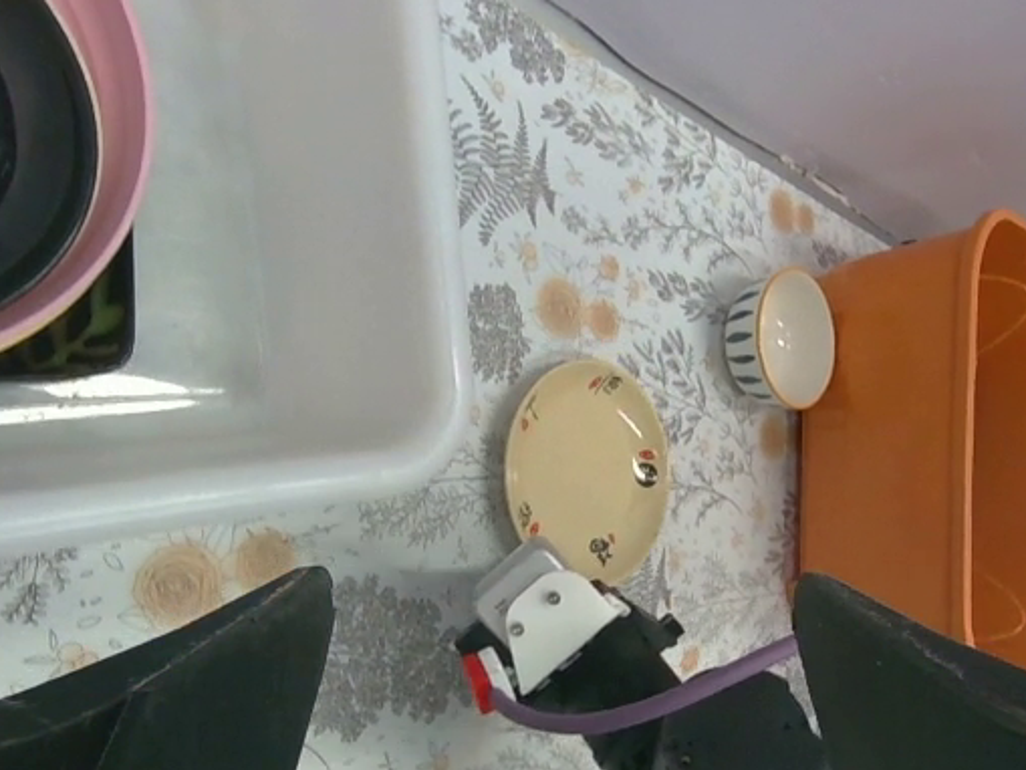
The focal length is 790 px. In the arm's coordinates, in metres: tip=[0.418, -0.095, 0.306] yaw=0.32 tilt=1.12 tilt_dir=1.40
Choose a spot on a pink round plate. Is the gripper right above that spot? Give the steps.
Pink round plate: pixel (103, 51)
Going straight down, the gripper lands at: (125, 547)
Gap right in the image ~ -0.031 m
Gap up in the image ~ 0.183 m
Image right, in the arm's axes = (cos(yaw), sin(yaw)) = (cos(0.32), sin(0.32)) = (0.949, 0.315)
Image up, in the arm's axes = (-sin(yaw), cos(yaw)) = (-0.315, 0.949)
Move = gap right * image right + gap up * image up = -0.031 * (0.949, 0.315) + 0.183 * (-0.315, 0.949) = (-0.087, 0.164) m
New position = tip + move = (0.418, -0.095) + (-0.087, 0.164) = (0.331, 0.069) m
Length of the move = sqrt((-0.087)**2 + 0.164**2) = 0.186 m
Lined up (within 0.02 m)? 0.186 >= 0.02, so no
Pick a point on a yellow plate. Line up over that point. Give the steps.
Yellow plate: pixel (587, 464)
Going straight down, the gripper lands at: (125, 547)
Gap right in the image ~ 0.278 m
Gap up in the image ~ 0.051 m
Image right, in the arm's axes = (cos(yaw), sin(yaw)) = (cos(0.32), sin(0.32)) = (0.949, 0.315)
Image up, in the arm's axes = (-sin(yaw), cos(yaw)) = (-0.315, 0.949)
Move = gap right * image right + gap up * image up = 0.278 * (0.949, 0.315) + 0.051 * (-0.315, 0.949) = (0.248, 0.136) m
New position = tip + move = (0.418, -0.095) + (0.248, 0.136) = (0.666, 0.041) m
Length of the move = sqrt(0.248**2 + 0.136**2) = 0.283 m
Lined up to begin with (within 0.02 m)? 0.283 >= 0.02, so no
